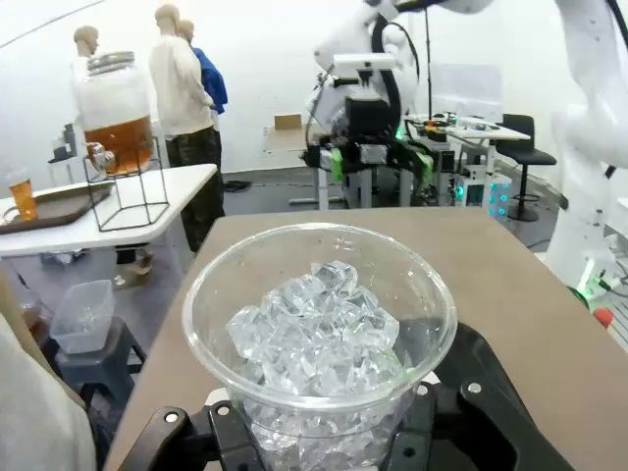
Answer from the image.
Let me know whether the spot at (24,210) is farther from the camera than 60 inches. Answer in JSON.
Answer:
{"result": false}
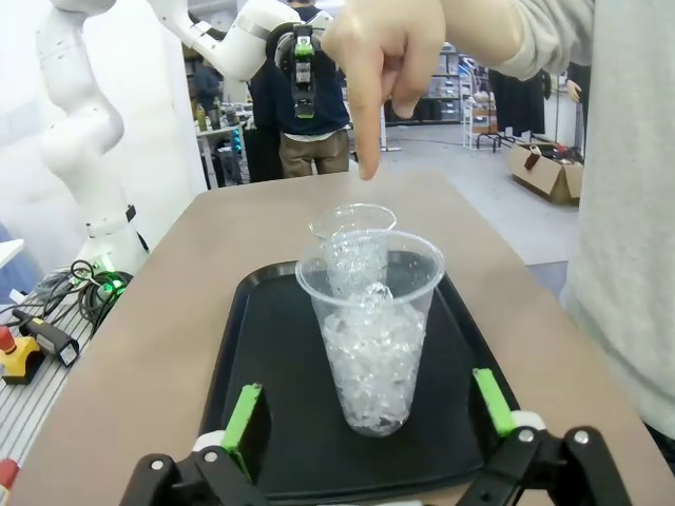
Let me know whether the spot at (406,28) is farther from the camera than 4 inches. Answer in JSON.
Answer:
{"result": true}
